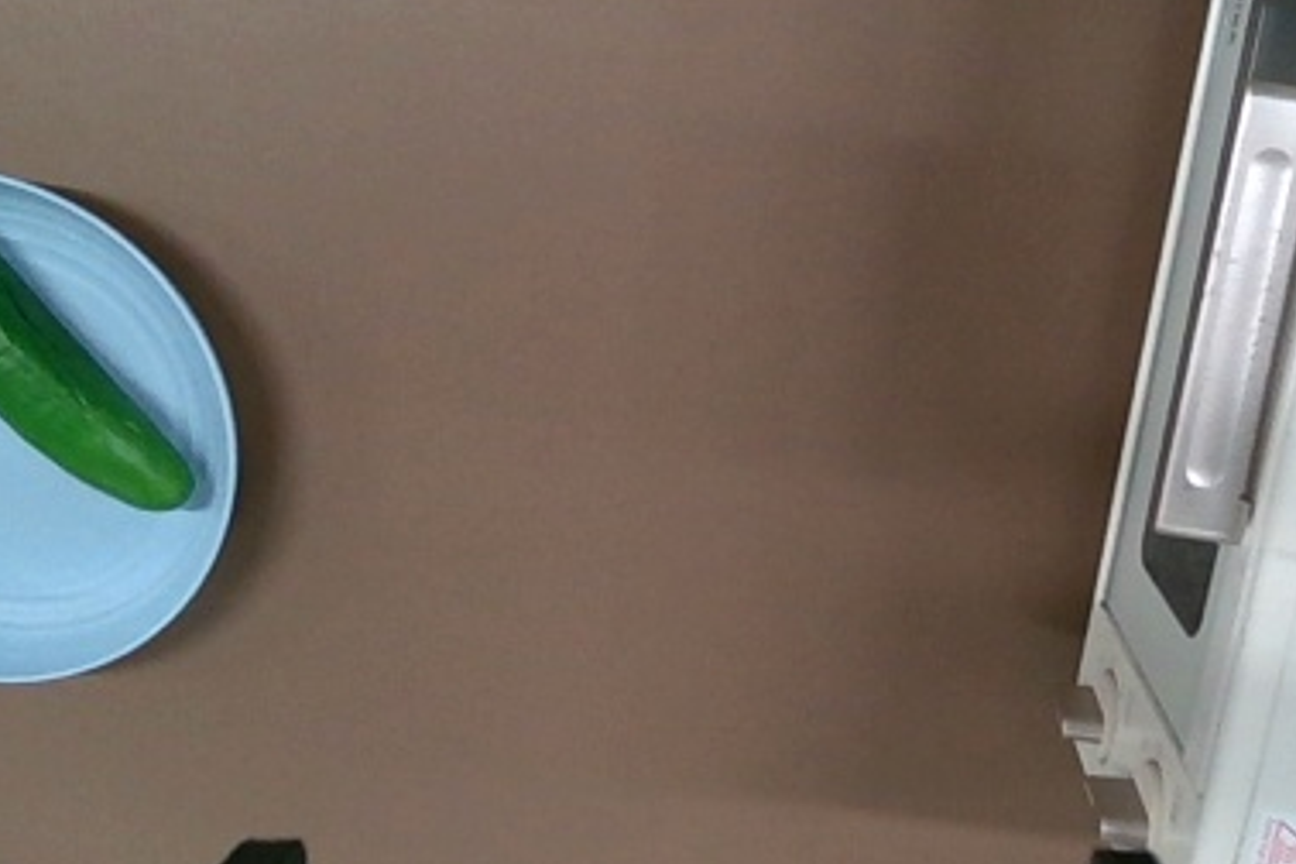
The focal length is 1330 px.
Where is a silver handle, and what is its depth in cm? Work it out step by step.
Position in the image: (1284, 121)
Opposite edges: (1192, 536), (1293, 88)
Size in pixels = √((1293 - 1192)² + (536 - 88)²) = 459 px
Actual size ≈ 13.1 cm
Depth = focal length × actual size / size in pixels = 1330 × 13.1 / 459 = 38.0 cm
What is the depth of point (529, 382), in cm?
57.7
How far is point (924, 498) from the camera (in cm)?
59.0
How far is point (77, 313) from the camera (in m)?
0.56
